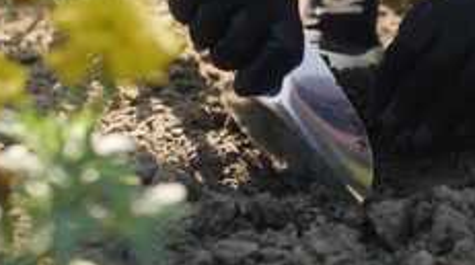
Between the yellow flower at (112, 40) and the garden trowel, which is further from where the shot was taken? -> The garden trowel
